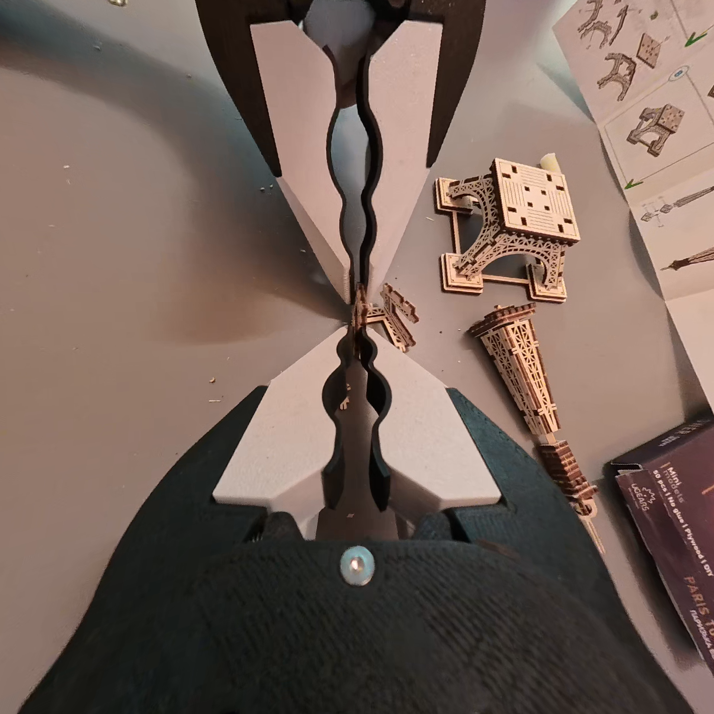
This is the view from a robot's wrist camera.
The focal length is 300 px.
The camera depth at the folded instruction sheet located at (656, 135) is twenty-two centimetres.
The direct distance between the spot at (543, 134) and the folded instruction sheet located at (656, 135) works out to eight centimetres.
The estimated depth of the spot at (685, 124) from the camera is twenty-one centimetres.
The z-distance from the camera to the spot at (582, 565) is five centimetres.
When the spot at (256, 253) and the spot at (251, 410) are compared by camera distance, the farther is the spot at (256, 253).
From where the picture was taken, the spot at (148, 505) is about six centimetres away.
From the viewpoint of this photo, the spot at (587, 179) is twenty-four centimetres away.
